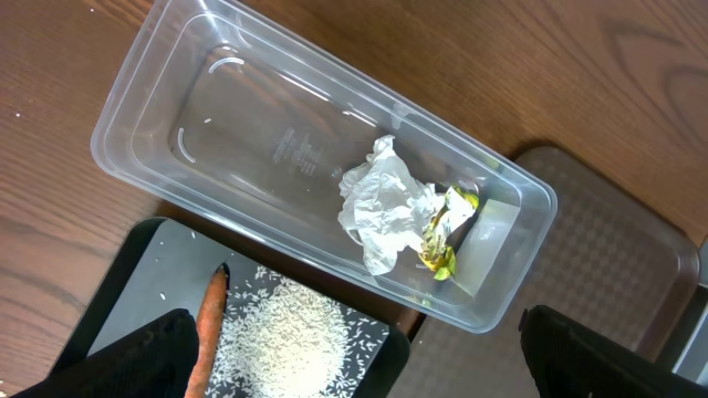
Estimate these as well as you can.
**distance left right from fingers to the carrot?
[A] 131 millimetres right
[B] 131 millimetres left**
B

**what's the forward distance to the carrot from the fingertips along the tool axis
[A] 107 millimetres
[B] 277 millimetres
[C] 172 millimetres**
C

